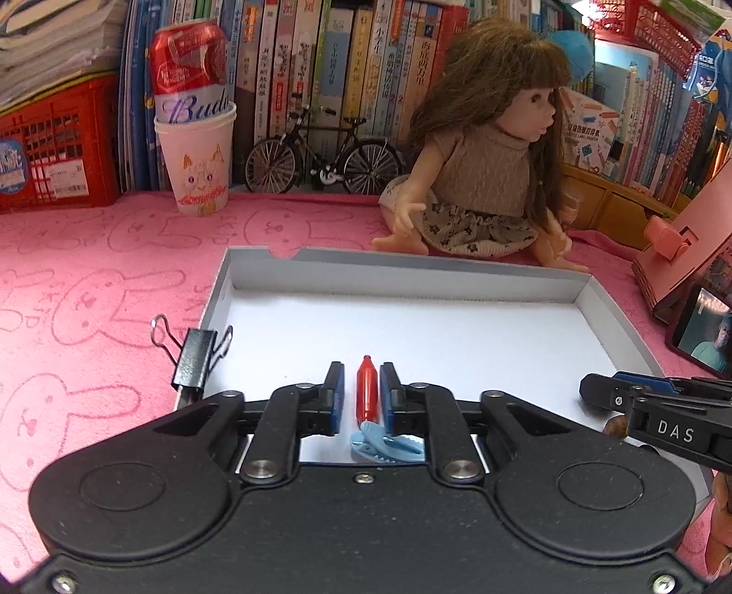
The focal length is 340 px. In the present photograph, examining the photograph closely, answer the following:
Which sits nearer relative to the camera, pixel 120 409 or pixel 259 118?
pixel 120 409

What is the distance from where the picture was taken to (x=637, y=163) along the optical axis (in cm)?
38.0

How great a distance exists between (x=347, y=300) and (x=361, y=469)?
0.173 metres

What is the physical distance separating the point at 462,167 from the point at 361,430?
0.240 m

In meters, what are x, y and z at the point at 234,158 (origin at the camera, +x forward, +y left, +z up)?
(0.338, 0.142, 0.142)

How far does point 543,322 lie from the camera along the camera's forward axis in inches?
9.74

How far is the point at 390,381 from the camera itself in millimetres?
119

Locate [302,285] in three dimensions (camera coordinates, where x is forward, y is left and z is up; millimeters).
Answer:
(226, 41, 1)

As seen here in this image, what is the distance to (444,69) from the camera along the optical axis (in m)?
0.232

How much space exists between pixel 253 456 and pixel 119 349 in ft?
0.539

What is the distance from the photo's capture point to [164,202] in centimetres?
30.6

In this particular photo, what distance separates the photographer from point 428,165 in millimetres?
289

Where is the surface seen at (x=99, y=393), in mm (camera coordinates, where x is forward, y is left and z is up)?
(142, 148, -59)

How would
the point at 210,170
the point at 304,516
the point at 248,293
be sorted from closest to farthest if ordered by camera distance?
the point at 304,516 < the point at 248,293 < the point at 210,170

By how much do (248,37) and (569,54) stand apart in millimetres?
362

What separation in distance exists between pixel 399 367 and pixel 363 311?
4.8 centimetres

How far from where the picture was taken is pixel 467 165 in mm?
283

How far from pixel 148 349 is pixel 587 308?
343 millimetres

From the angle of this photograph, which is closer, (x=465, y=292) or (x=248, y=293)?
(x=248, y=293)

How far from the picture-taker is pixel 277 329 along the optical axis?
20.1 cm

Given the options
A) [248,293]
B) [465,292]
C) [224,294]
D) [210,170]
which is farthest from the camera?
[210,170]

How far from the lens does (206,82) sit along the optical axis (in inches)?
8.51

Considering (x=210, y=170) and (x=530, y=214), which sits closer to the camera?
(x=210, y=170)
